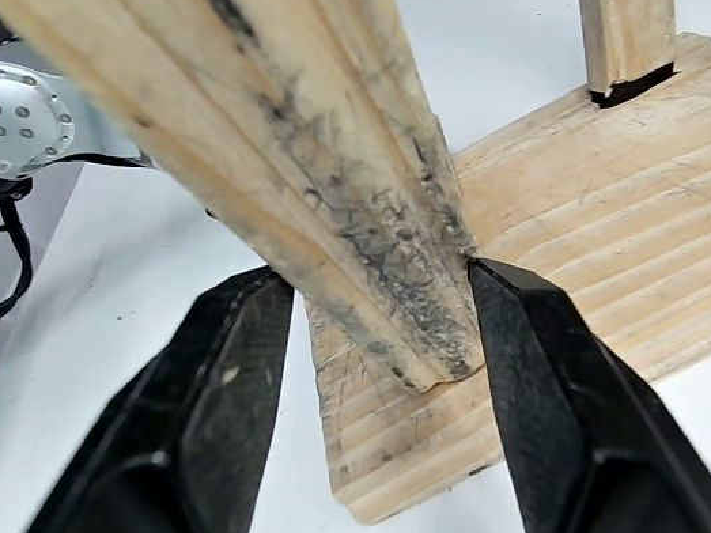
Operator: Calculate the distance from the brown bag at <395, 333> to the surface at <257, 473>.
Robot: not in frame
